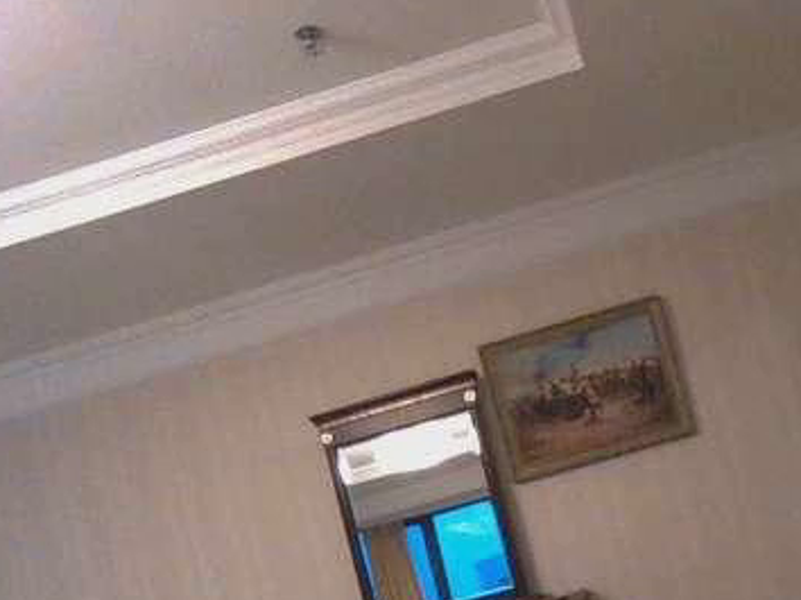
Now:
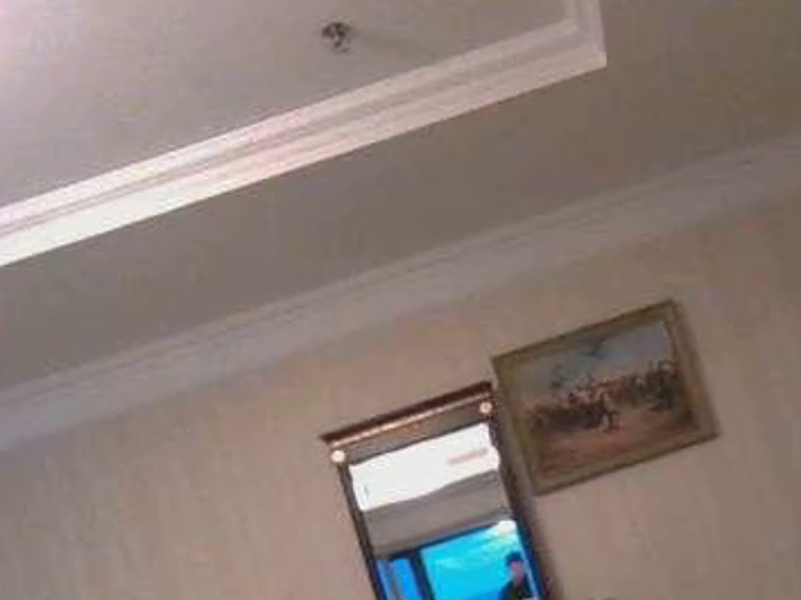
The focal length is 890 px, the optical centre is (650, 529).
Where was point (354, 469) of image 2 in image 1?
[341, 452]
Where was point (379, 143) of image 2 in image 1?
[357, 139]
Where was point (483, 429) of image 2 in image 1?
[465, 417]
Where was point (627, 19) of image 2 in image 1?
[600, 23]
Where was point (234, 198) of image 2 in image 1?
[217, 189]
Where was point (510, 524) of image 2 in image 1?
[490, 510]
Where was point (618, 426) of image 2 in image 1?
[600, 419]
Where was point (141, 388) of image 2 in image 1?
[139, 364]
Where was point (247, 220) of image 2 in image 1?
[233, 210]
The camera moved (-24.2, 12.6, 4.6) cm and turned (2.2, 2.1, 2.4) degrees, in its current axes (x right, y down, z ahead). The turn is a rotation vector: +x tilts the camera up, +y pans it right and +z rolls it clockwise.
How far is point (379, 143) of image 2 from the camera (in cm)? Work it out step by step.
Same point in image 1: (357, 139)
Lens distortion: small
Without the rotation = (357, 139) rotated by (-2.2, -2.1, -2.4) degrees = (310, 187)
Shift in x = 310 − 379 = -69 px
Pixels from centre = 310 − 650 = -340 px
Depth = (focal length × move right − pixels from centre × move ahead) / shift = (890 × (-24.2) − (-340) × 4.6) / (-69) = (-21538 − (-1564)) / (-69) = -19974 / (-69) = 289.5 cm
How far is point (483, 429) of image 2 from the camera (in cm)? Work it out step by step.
Same point in image 1: (465, 417)
Lens distortion: small
Without the rotation = (465, 417) rotated by (-2.2, -2.1, -2.4) degrees = (428, 459)
Shift in x = 428 − 483 = -55 px
Pixels from centre = 428 − 650 = -222 px
Depth = (focal length × move right − pixels from centre × move ahead) / shift = (890 × (-24.2) − (-222) × 4.6) / (-55) = (-21538 − (-1021.2)) / (-55) = -20516.8 / (-55) = 373.0 cm
